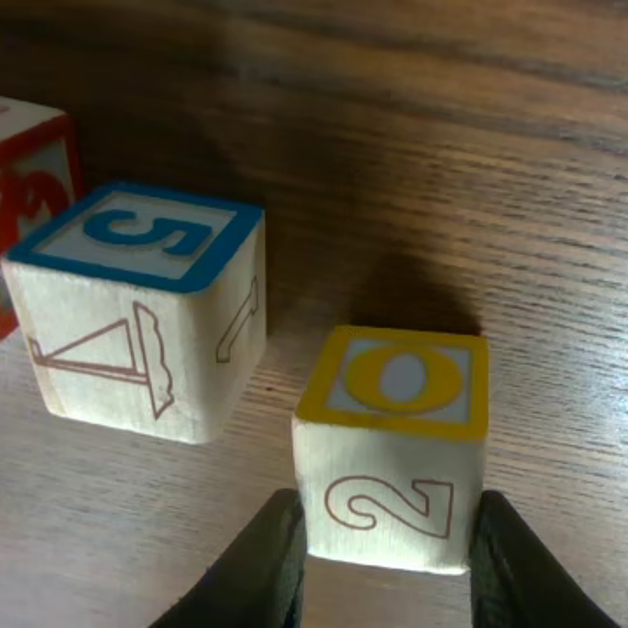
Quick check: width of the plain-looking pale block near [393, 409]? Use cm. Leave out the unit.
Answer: 2.9
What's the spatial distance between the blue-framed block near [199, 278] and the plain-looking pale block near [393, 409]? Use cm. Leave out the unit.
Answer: 3.4
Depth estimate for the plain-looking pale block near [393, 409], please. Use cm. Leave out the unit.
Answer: 8.7
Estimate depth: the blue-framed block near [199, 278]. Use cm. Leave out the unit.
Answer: 8.0
